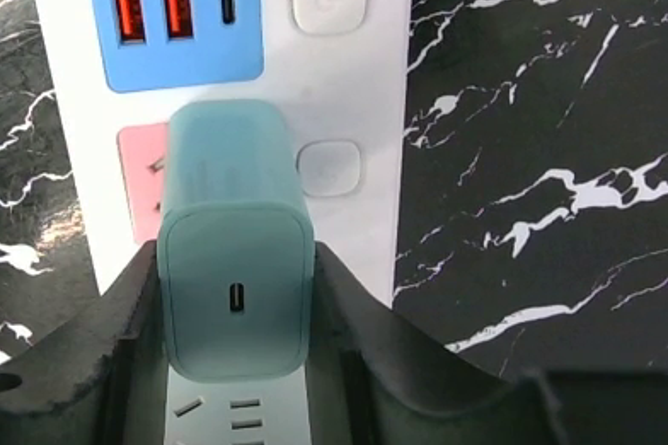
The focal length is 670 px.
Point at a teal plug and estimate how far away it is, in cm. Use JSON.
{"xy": [236, 234], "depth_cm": 11.5}
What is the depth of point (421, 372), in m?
0.079
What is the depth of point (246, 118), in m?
0.139
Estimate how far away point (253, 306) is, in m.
0.123
